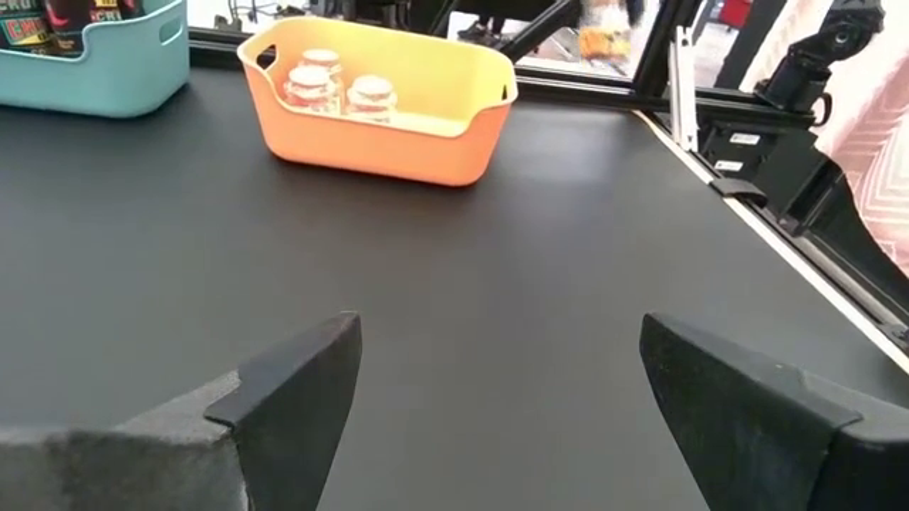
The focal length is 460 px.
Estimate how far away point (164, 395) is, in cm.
20.9
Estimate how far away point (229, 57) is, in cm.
50.1
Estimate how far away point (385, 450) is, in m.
0.206
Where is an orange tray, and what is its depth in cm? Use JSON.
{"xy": [452, 77], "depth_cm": 44.5}
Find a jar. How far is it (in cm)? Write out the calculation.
Location: (371, 94)
Endpoints: (346, 95), (396, 101)
Size in the image = sqrt((396 - 346)^2 + (101 - 95)^2) = 50 px
Real size: about 4.0 cm
Depth = focal length * real size / size in the image = 460 * 4.0 / 50 = 36.8 cm
